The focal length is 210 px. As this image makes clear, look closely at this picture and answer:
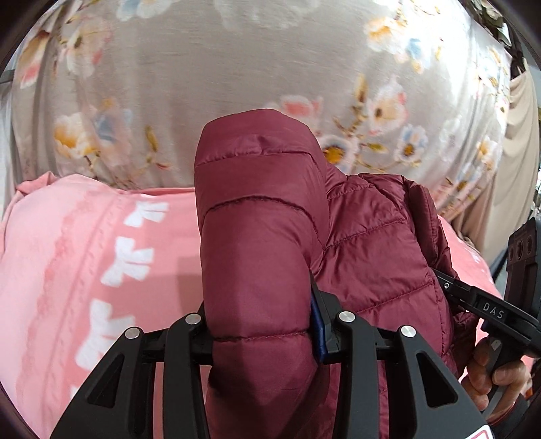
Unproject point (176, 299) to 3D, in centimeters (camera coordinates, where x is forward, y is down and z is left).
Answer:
(28.0, 11.1, 14.4)

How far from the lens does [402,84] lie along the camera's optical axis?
38.8 cm

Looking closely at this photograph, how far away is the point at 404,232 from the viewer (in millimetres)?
147

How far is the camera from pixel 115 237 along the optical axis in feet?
1.054

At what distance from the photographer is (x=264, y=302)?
7.4cm

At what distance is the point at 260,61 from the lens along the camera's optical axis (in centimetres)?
31.0

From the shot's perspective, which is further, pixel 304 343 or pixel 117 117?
pixel 117 117

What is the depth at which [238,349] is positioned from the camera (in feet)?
0.207

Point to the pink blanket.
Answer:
(84, 270)

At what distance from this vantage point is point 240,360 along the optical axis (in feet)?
0.202

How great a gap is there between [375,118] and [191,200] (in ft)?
1.712

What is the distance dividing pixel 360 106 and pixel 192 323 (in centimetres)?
55.0

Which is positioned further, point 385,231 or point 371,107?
point 371,107

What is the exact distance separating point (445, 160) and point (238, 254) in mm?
858

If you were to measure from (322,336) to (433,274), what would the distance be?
12.1cm

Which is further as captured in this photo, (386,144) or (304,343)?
(386,144)

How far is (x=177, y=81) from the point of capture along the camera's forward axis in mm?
303

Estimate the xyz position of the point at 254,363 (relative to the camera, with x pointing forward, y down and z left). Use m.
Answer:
(0.062, 0.048, 0.006)
